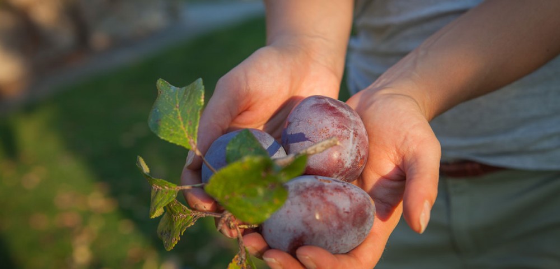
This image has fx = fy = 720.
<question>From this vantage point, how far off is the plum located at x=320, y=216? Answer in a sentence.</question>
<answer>The depth is 382 millimeters.</answer>
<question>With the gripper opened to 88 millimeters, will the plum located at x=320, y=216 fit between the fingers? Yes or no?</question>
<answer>yes</answer>
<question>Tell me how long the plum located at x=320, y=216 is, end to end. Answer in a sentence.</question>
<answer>I'd guess 61 millimeters.</answer>
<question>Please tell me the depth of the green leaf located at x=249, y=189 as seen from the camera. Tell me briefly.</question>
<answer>Maybe 354 millimeters.</answer>
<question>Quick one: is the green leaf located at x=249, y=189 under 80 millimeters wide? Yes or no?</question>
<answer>yes</answer>
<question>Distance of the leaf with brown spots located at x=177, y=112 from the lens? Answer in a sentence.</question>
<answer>The depth is 397 millimeters.</answer>
